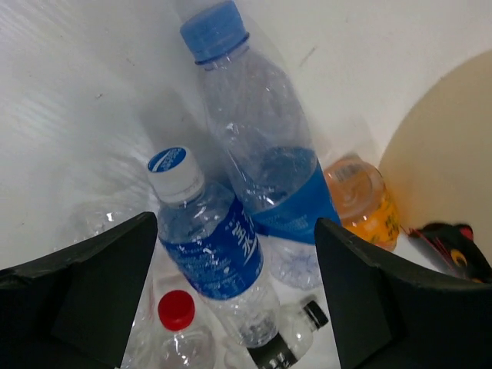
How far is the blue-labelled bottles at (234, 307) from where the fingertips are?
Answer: About 0.122 m.
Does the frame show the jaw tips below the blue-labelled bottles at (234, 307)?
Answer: No.
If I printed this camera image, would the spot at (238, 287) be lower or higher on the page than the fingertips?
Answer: Lower.
